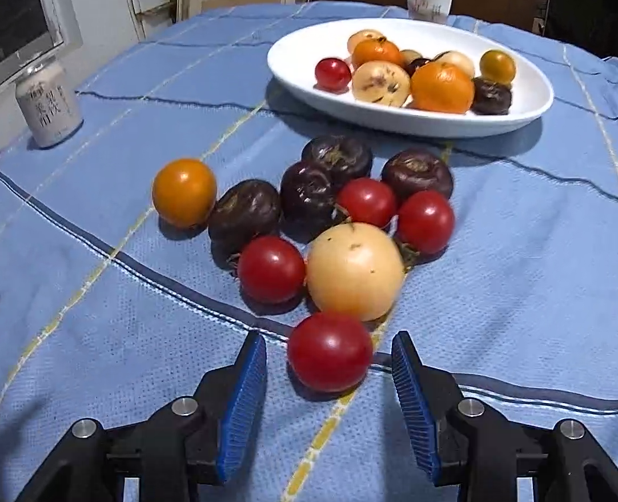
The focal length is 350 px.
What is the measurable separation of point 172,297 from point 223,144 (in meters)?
0.128

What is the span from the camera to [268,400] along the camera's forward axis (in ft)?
0.422

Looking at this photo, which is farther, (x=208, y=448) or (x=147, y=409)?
(x=147, y=409)

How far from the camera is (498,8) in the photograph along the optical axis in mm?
868

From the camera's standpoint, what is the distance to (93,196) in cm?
22.6

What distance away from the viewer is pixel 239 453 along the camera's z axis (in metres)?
0.077

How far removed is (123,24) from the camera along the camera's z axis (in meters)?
1.110

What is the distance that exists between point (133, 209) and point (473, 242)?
8.12 inches

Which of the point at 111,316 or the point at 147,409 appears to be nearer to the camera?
the point at 147,409

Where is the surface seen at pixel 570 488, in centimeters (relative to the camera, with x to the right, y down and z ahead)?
(5.1, 4.8, 4.3)

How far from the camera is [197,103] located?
29.8 cm

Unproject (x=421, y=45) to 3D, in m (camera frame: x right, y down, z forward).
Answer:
(0.122, -0.231, 0.331)

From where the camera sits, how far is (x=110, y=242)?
0.193 metres

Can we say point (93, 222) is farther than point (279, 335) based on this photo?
Yes

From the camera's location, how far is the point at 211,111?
28.3 cm

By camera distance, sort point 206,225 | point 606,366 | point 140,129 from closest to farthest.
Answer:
point 606,366
point 206,225
point 140,129

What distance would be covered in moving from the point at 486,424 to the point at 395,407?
0.058 metres

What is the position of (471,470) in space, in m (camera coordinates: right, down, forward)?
(0.032, 0.044, 0.055)

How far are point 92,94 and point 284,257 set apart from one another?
1.351ft

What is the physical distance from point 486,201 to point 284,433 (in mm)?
166

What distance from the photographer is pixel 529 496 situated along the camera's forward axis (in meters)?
0.088

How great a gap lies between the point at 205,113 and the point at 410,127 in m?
0.178

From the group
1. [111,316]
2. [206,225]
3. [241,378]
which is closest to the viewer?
[241,378]
